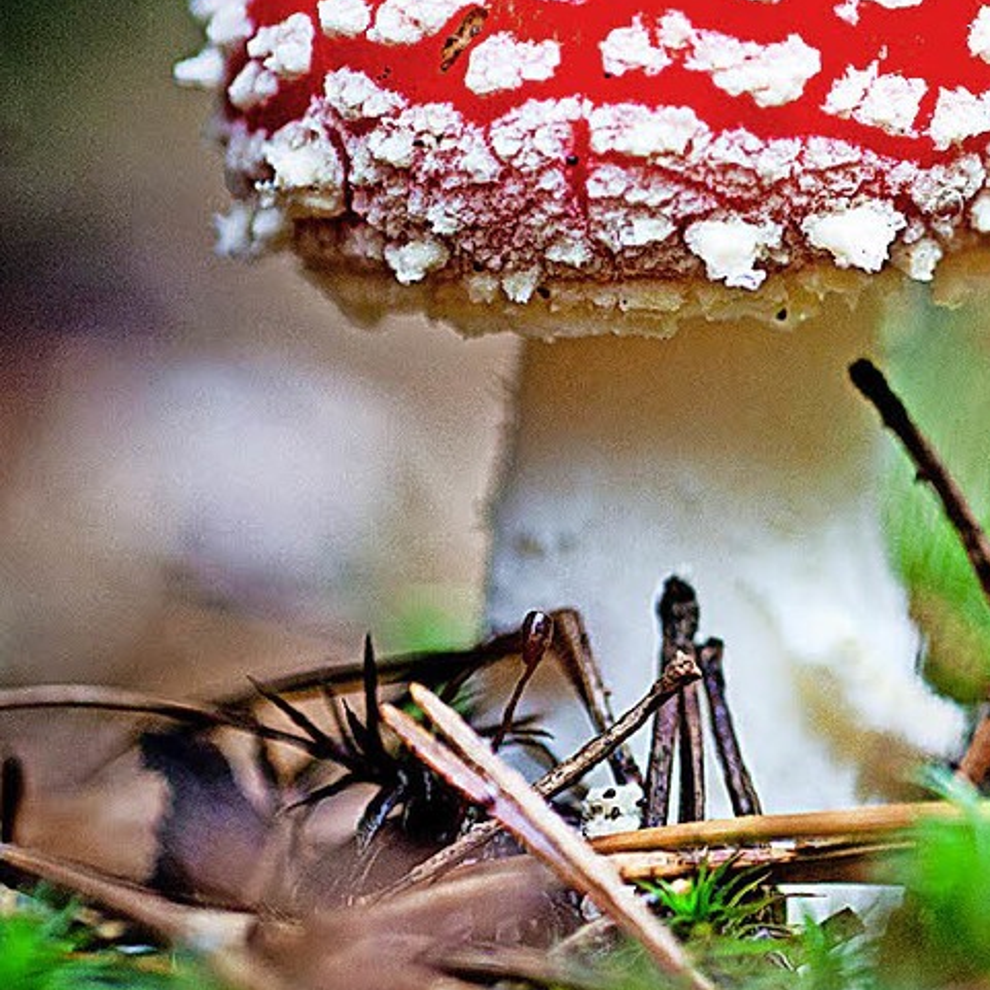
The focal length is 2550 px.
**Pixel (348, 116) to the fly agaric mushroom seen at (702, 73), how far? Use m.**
I'd say 0.023 meters.

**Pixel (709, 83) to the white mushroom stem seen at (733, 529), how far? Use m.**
I'd say 0.037 meters.

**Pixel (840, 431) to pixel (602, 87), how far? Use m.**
I'd say 0.038 meters.

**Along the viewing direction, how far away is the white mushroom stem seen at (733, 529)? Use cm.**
Looks like 17.6 centimeters.

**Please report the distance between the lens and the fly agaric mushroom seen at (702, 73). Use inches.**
That's 6.0 inches.

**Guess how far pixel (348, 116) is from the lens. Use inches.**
Somewhere near 6.2 inches.

